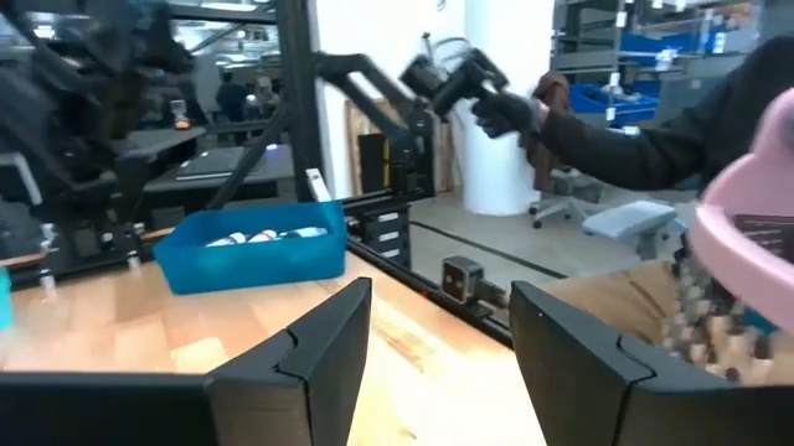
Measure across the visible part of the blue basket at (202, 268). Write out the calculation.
Real size ≈ 24.7 cm
Edges: (155, 257), (345, 236)
Apparent size = √((345 - 155)² + (257 - 236)²) = 191 px
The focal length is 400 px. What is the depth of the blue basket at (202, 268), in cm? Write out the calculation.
Distance = focal length × real size / apparent size = 400 × 24.7 / 191 = 51.7 cm
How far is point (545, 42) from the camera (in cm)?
322.2
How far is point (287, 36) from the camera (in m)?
0.728
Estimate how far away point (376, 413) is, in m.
0.333
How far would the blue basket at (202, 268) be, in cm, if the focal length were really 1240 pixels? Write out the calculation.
Distance = focal length × real size / apparent size = 1240 × 24.7 / 191 = 160.4 cm
